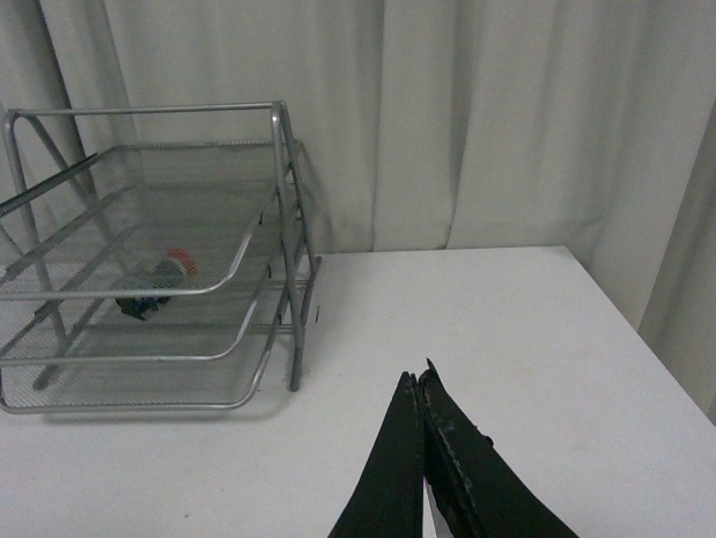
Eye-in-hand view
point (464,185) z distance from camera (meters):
0.653
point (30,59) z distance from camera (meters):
0.557
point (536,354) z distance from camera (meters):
0.522
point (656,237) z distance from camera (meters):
0.617
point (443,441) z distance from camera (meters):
0.075
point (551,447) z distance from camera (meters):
0.414
